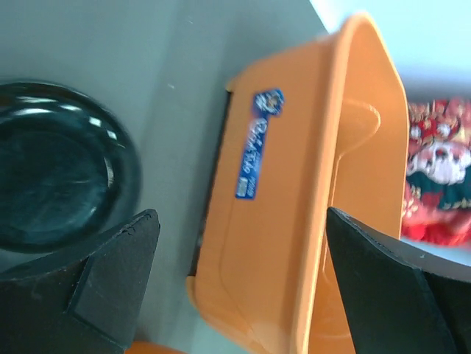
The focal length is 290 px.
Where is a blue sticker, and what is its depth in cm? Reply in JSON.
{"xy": [268, 102], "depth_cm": 29.8}
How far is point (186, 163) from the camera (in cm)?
32.8
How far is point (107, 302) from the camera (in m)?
0.094
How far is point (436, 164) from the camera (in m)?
0.583
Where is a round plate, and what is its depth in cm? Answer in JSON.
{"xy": [71, 169], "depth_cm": 23.2}
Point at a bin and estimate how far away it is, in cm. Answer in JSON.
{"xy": [319, 106], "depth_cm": 24.9}
